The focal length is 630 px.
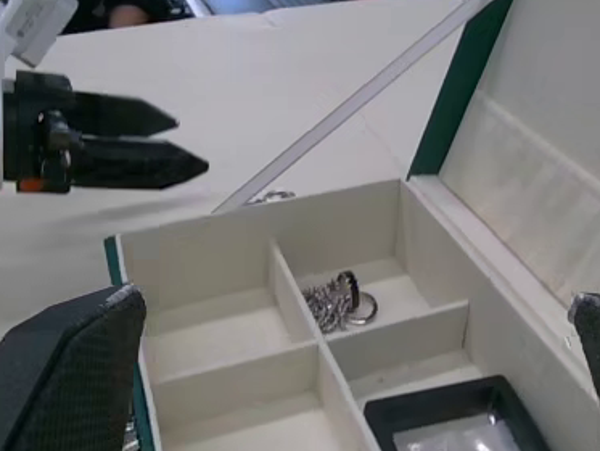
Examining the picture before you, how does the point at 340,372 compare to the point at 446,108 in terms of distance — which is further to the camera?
the point at 446,108

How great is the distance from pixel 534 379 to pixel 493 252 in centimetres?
6.7

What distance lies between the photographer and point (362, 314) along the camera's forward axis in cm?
33.3

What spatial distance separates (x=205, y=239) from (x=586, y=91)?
7.61 inches

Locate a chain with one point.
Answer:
(338, 302)

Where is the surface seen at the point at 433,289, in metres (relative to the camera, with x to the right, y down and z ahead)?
(0.071, 0.035, 0.338)

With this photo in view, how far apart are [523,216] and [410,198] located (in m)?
0.065

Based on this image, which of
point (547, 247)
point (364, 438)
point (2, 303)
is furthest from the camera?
point (2, 303)

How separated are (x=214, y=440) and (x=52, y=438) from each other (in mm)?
223

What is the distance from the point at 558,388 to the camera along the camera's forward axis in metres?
0.251

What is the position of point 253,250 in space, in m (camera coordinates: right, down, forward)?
(-0.025, 0.014, 0.339)

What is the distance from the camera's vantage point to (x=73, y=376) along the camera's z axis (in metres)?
0.072

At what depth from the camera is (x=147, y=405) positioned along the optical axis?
0.224 m

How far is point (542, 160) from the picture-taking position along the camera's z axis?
300 millimetres

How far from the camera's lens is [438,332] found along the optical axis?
30.2cm

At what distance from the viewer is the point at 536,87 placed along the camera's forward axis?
303mm

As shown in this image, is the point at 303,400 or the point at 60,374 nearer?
the point at 60,374

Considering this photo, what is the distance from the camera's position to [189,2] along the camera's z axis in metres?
1.226
